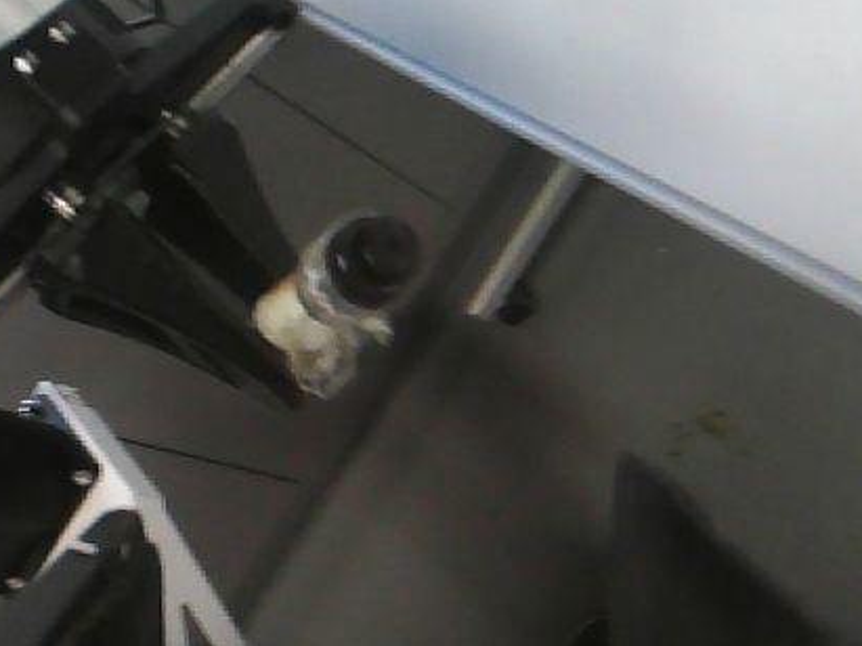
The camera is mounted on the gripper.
1. How much does the wrist need to advance for the fingertips to be even with the whiteboard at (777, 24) in centimetres? Just the number.
29
2. Measure the sideways offset of the whiteboard from the jaws. Use centimetres.
right by 14
3. vertical offset, wrist-cam image, gripper line to the whiteboard
Use centimetres.
up by 3
